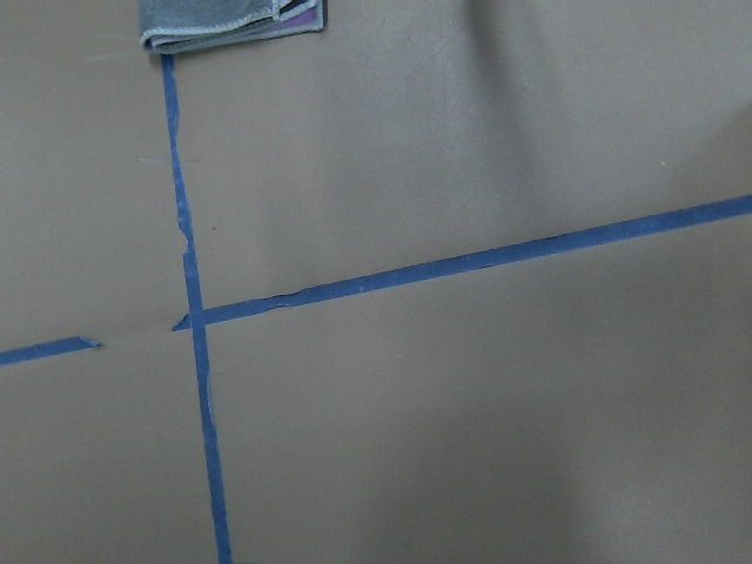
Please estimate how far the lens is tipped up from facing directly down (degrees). 14
